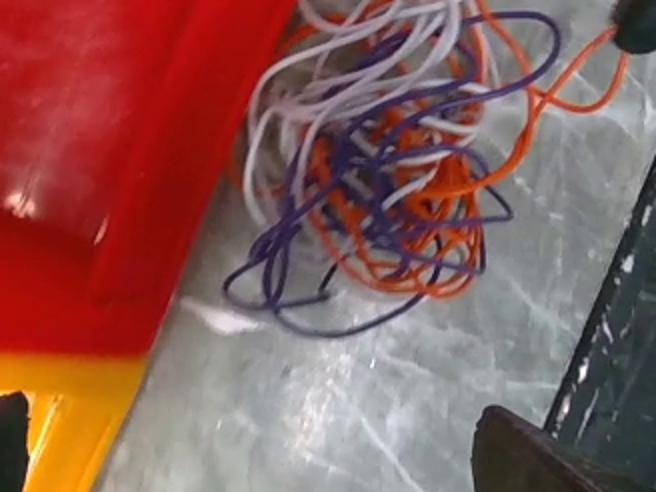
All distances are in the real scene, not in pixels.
The distance from pixel 179,103 to pixel 151,81 is 44 mm.
The distance from pixel 81,341 to pixel 107,315 is 9 mm.
The distance from pixel 247,347 to pixel 601,275 is 118 mm.
Along the camera's viewing axis, pixel 107,315 is 193 mm out.
Of pixel 601,275 and pixel 81,341, the lower depth value goes to pixel 81,341.
